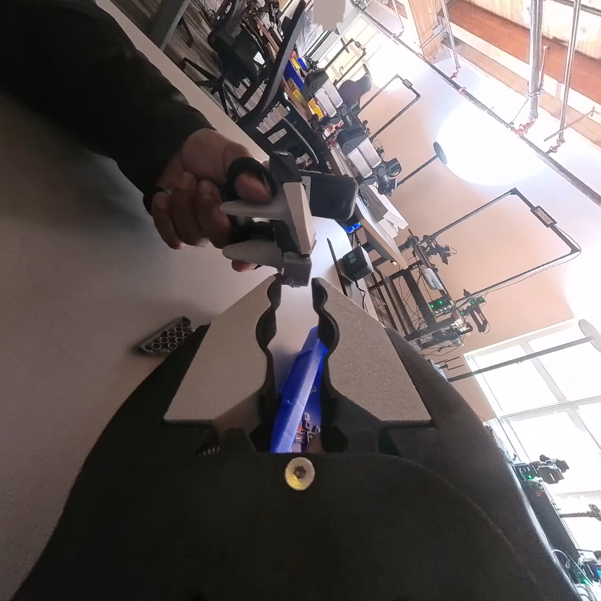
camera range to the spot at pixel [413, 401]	2.7 in
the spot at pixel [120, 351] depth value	7.1 in
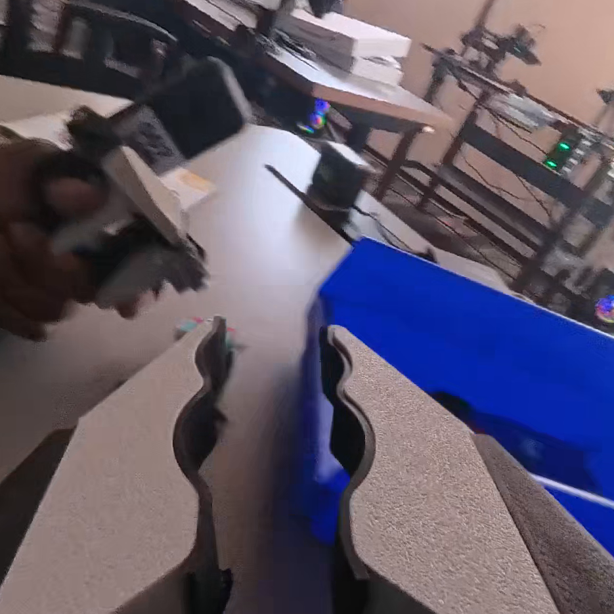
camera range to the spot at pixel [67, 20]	66.6 in
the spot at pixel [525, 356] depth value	17.6 in
